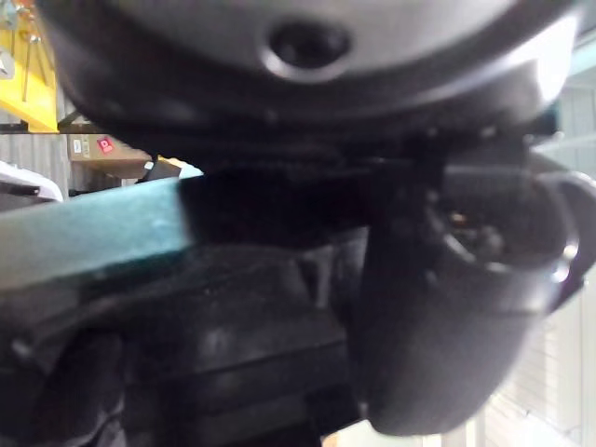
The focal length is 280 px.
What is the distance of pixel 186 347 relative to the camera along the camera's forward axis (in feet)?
0.300

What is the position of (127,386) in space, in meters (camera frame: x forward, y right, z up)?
(0.094, -0.063, -0.050)

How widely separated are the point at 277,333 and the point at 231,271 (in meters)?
0.030

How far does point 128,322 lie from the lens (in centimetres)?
8.1

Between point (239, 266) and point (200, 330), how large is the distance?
0.094 ft

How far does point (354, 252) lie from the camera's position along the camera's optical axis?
7.6cm

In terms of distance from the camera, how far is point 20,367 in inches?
2.93

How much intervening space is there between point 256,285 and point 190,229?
25 millimetres

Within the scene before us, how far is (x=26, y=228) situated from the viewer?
0.076 meters

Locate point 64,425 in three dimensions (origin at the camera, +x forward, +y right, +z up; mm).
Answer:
(74, -68, -51)

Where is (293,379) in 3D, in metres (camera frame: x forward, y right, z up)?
(0.102, -0.006, -0.052)

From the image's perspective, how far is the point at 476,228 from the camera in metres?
0.051

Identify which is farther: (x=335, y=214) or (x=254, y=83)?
(x=335, y=214)

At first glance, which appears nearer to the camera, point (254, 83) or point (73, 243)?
point (254, 83)

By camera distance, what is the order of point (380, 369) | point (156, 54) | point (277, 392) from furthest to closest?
point (277, 392) > point (380, 369) > point (156, 54)

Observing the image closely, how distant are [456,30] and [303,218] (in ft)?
0.154

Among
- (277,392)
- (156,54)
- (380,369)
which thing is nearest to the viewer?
(156,54)

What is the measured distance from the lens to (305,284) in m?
0.084

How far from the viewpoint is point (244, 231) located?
7.2 centimetres

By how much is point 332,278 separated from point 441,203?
41mm

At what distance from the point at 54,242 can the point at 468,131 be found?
0.341 feet

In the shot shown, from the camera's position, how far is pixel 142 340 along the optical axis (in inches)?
3.39
